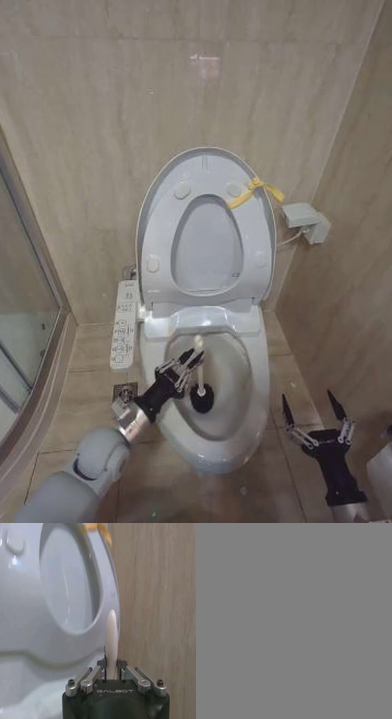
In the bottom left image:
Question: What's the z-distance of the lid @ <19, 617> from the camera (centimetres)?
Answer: The depth is 25.3 centimetres.

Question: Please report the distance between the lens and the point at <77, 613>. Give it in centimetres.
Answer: The point at <77, 613> sits about 43.4 centimetres away.

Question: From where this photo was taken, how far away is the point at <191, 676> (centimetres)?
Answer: The camera is 53.8 centimetres from the point at <191, 676>.

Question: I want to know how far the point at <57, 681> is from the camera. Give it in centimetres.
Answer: Close to 34.3 centimetres.

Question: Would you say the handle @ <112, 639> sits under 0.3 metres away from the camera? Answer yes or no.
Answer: Yes.

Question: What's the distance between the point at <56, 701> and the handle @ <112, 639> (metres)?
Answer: Just about 0.200 metres.

